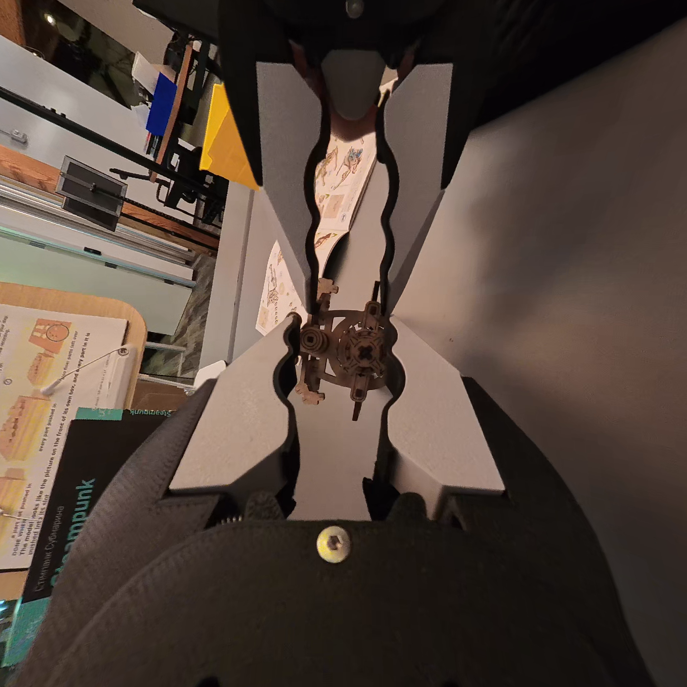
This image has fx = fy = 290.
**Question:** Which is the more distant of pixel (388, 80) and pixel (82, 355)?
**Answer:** pixel (82, 355)

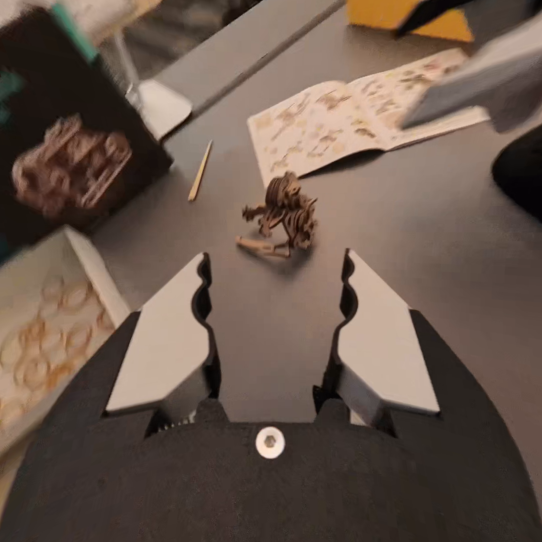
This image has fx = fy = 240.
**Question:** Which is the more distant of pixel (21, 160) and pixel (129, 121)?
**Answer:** pixel (129, 121)

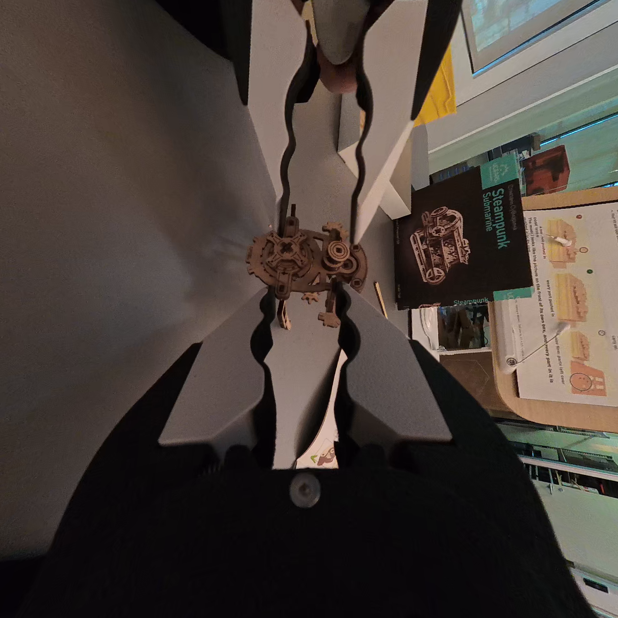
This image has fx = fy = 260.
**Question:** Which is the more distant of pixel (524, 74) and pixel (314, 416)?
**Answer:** pixel (524, 74)

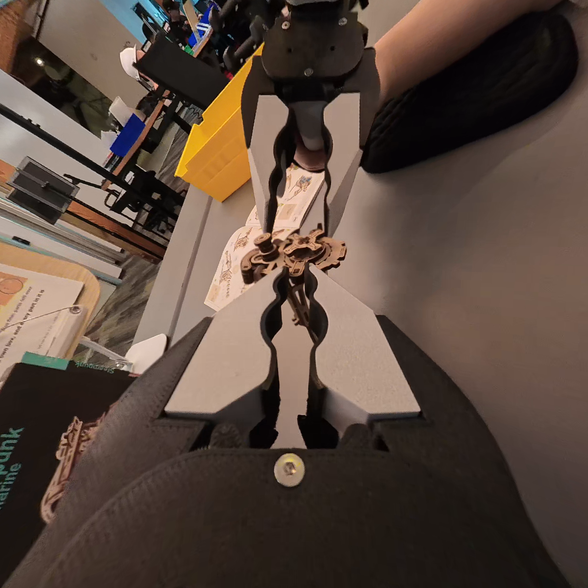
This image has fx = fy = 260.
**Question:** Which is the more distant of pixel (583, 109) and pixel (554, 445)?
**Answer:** pixel (583, 109)

